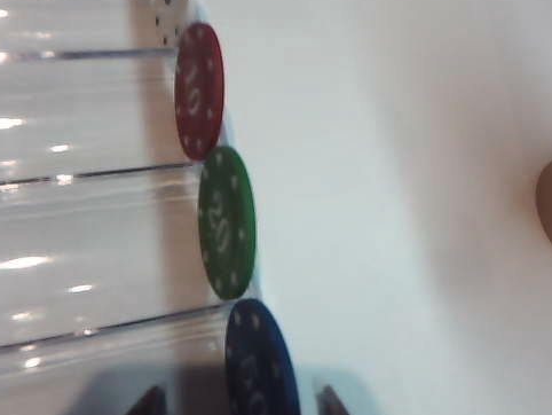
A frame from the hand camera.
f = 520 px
How much more must the gripper move forward for its fingers to be level with the blue chip at column 260, row 380?
=> 0.008 m
